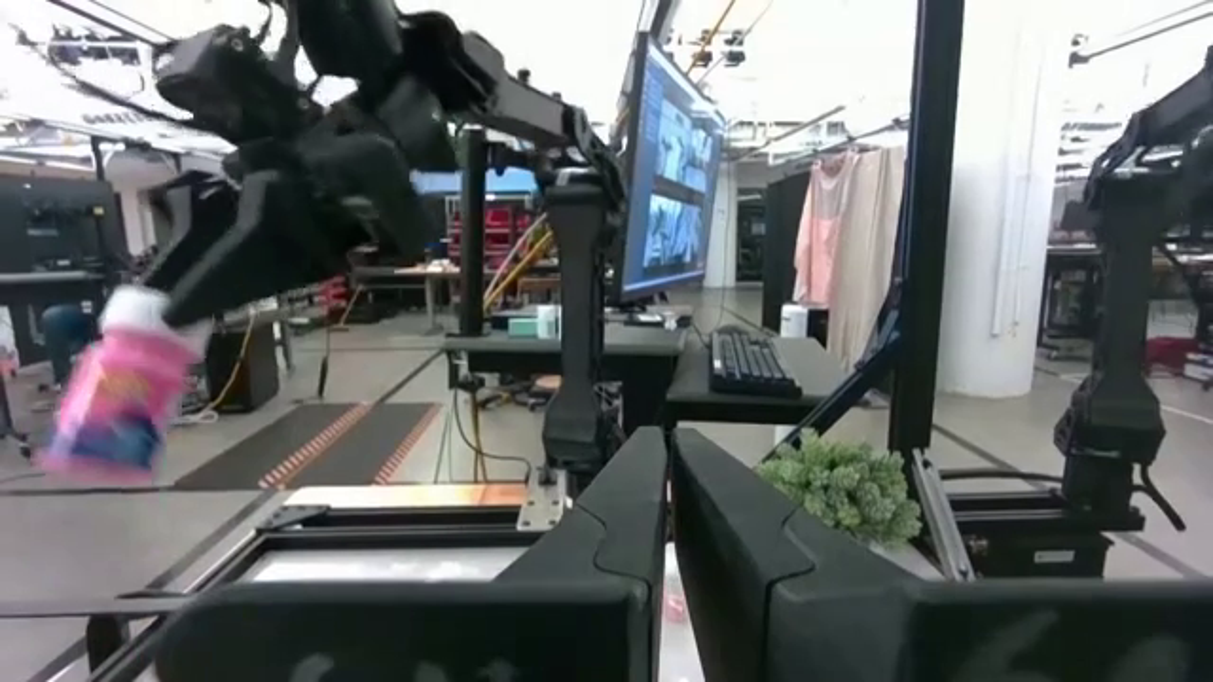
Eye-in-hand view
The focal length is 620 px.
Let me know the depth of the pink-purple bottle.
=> Depth: 25.4 centimetres.
